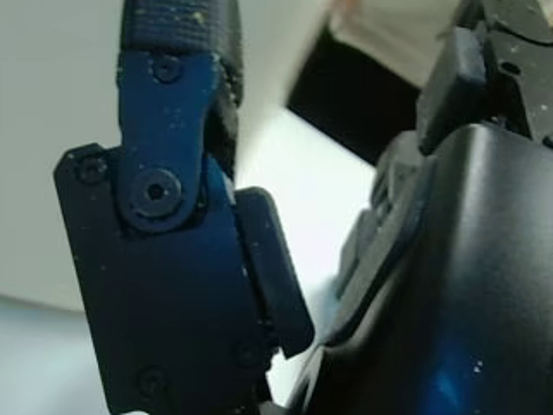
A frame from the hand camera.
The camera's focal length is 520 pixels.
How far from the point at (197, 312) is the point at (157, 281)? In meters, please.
0.007 m.
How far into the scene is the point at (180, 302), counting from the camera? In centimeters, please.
7.2 cm.
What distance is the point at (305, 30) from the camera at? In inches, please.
6.5 in.
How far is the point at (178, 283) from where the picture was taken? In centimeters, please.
7.2 cm.
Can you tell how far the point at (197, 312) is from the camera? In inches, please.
2.8 in.
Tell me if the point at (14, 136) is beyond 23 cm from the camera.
No.
